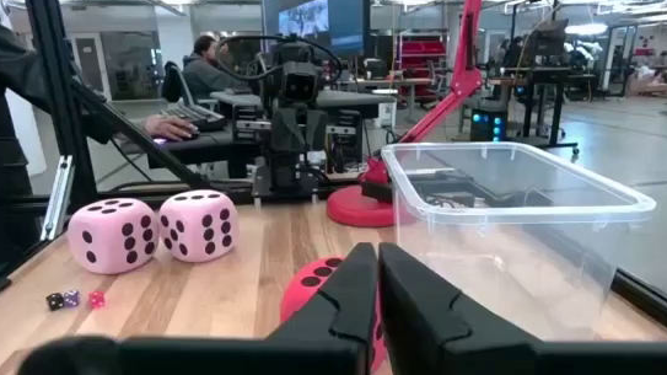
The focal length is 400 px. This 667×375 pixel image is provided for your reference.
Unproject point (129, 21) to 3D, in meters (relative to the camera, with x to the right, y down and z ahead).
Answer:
(-2.465, -2.006, 4.869)

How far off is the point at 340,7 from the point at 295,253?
0.74m

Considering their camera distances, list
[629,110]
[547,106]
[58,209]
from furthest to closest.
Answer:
[629,110] → [547,106] → [58,209]

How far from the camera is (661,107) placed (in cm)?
541.3

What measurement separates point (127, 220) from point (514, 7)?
5.60 metres

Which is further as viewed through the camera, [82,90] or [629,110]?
[629,110]

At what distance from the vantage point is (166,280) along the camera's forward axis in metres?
0.50

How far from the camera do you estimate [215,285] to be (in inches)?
19.09

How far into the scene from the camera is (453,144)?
0.52 m

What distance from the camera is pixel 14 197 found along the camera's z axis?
0.76 m

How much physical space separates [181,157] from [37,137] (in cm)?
360.4

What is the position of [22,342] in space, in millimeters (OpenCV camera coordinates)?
(-303, 151, 392)

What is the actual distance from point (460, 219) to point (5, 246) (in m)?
0.85

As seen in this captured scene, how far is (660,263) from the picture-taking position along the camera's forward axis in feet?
7.08

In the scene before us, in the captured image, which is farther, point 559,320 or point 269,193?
point 269,193

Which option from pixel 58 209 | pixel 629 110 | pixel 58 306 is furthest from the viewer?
pixel 629 110

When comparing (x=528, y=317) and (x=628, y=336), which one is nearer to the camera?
(x=528, y=317)

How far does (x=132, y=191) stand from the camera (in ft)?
2.58

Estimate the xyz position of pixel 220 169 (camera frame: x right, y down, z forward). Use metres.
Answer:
(-0.310, -0.051, 1.108)

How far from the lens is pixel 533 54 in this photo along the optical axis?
13.473ft

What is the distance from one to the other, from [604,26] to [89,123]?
630.8cm

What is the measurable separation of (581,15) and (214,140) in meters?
5.93

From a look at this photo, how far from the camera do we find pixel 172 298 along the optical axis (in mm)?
460
